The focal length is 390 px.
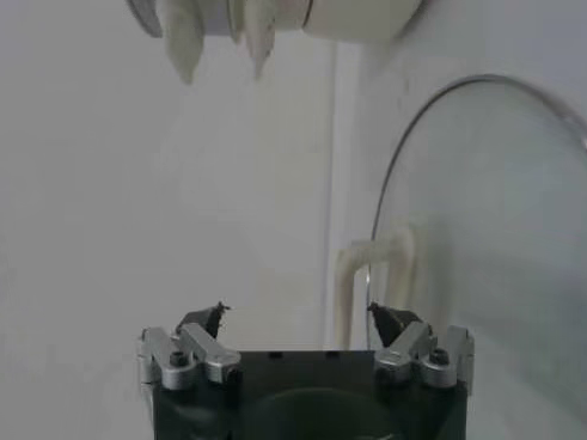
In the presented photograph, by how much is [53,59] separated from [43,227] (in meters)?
0.246

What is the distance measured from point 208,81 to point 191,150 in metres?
0.106

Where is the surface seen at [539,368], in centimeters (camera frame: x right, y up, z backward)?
(10.8, -6.5, -17.6)

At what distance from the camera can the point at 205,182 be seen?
0.603m

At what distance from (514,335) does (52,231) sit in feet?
1.955

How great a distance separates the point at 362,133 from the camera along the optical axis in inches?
18.39

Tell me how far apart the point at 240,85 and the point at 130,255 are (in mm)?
310

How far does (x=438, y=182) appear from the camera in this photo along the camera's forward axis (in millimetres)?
279

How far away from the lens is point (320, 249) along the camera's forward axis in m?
0.636

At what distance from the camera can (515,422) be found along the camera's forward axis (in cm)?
18.9

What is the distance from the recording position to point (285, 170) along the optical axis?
621 mm

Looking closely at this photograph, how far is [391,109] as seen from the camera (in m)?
0.376

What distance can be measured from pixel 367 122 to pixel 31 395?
2.031ft

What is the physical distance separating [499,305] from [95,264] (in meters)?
0.551

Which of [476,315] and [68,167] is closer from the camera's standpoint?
[476,315]

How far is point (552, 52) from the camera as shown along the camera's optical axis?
0.180m

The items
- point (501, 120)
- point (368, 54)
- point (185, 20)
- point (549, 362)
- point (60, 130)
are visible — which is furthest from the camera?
point (60, 130)

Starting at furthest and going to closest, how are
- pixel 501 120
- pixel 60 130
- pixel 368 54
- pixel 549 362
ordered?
1. pixel 60 130
2. pixel 368 54
3. pixel 501 120
4. pixel 549 362

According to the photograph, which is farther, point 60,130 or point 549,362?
point 60,130

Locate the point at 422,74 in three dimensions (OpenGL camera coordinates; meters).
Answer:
(0.101, 0.114, -0.313)

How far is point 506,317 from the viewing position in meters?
0.199

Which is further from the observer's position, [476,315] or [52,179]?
[52,179]

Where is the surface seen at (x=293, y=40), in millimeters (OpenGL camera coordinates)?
(0, 277, -607)
